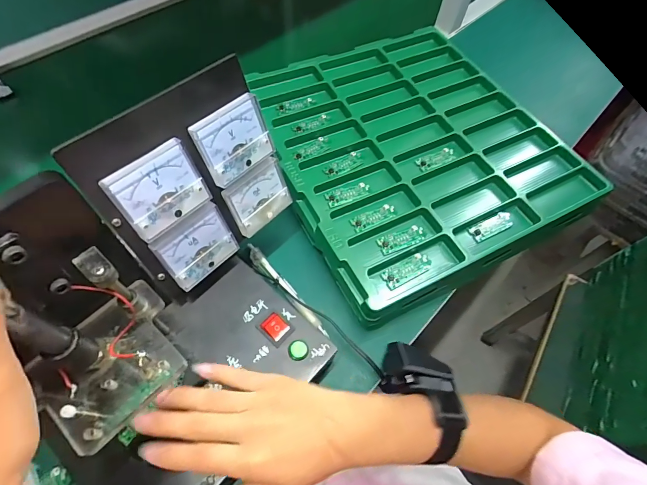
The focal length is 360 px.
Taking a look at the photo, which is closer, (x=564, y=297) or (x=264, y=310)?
(x=264, y=310)

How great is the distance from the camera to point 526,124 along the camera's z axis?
0.539 m

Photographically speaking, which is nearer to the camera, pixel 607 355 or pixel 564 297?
pixel 607 355

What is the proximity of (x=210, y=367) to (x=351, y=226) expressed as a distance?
0.222m

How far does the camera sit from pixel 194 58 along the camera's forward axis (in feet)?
3.802

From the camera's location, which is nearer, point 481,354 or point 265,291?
point 265,291

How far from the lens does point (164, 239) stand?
298mm

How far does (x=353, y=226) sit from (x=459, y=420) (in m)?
0.225

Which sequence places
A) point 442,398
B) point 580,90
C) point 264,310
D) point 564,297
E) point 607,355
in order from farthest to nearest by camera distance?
point 564,297
point 580,90
point 607,355
point 264,310
point 442,398

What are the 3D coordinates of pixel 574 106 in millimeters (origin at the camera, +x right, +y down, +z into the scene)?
(500, -272, 723)

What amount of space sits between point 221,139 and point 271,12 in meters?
1.094

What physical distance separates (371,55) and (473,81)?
17.0 centimetres

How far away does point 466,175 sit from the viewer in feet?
1.586

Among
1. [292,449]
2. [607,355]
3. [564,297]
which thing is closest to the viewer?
[292,449]

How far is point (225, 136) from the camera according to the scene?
1.015 ft

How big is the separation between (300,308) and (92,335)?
0.657 feet

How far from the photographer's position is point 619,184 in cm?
82.1

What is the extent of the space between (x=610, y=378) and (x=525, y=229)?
343 mm

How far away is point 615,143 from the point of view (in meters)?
0.827

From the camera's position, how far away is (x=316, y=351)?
0.339 meters

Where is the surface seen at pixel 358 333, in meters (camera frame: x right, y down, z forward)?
(0.039, 0.101, 0.404)

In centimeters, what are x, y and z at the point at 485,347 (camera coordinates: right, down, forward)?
(50.2, 32.6, 112.3)

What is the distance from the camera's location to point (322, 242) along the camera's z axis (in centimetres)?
41.9
